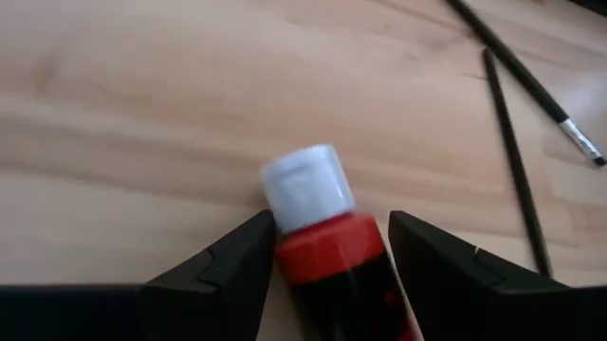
Is the white cap @ x=303, y=186 too wide to fit between gripper fingers opened all the way to 1 cm? Answer: yes
To get to the white cap @ x=303, y=186, what vertical direction in the photo does the red paint bottle need to move in? Answer: up
